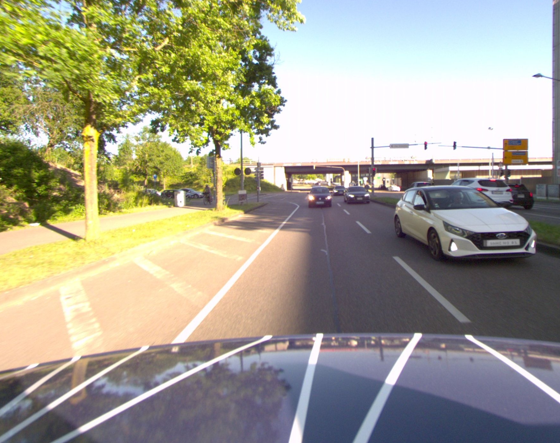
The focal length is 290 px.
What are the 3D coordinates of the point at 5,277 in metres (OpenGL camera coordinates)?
(-5.03, -0.99, -6.40)

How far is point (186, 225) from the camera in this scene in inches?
504

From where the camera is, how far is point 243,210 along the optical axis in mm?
19264

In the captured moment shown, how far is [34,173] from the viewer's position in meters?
15.1

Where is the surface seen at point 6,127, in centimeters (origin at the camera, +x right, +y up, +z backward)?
(-1939, 694, -2341)

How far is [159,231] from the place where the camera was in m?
11.6

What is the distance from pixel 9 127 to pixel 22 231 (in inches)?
599

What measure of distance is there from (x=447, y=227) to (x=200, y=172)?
237ft

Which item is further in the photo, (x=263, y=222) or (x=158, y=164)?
(x=158, y=164)

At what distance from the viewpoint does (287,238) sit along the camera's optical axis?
31.1ft

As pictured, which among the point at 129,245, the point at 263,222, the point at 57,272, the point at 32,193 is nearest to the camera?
the point at 57,272

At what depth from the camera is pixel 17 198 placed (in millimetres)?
14592

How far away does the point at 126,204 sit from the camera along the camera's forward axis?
19.8 m

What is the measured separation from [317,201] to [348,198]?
4.38 meters

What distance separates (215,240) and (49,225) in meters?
7.93

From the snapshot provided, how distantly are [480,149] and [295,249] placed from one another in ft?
94.4

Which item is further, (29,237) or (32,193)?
(32,193)

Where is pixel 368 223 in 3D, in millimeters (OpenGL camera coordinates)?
(3820, -101, -11878)

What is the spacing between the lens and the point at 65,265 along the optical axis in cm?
718

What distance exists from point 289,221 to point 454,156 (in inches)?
2534

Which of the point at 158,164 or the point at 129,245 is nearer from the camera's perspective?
the point at 129,245

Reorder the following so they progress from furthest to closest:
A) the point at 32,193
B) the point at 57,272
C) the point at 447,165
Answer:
1. the point at 447,165
2. the point at 32,193
3. the point at 57,272

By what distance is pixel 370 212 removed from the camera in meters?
16.2
